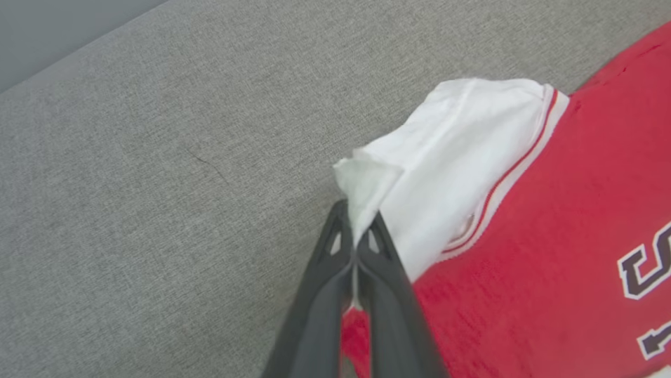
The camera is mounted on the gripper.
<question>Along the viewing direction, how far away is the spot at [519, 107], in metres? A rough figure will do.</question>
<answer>about 0.16 metres</answer>
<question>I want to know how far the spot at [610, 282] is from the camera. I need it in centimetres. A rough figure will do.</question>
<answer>about 17 centimetres</answer>
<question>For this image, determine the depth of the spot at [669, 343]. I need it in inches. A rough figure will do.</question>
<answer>about 7 inches</answer>
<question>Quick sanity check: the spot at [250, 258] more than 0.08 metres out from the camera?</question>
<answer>yes</answer>
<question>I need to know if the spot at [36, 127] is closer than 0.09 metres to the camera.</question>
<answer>no</answer>
